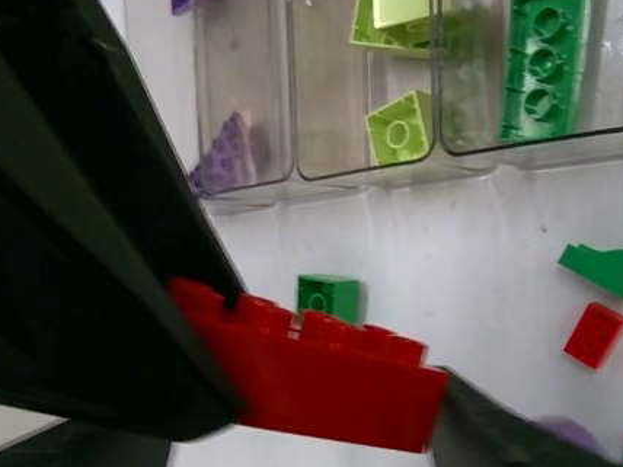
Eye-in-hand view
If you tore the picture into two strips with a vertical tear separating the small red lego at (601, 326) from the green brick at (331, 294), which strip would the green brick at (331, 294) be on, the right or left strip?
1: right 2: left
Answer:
2: left
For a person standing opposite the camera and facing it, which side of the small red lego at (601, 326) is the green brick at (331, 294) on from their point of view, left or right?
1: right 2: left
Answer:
1: right
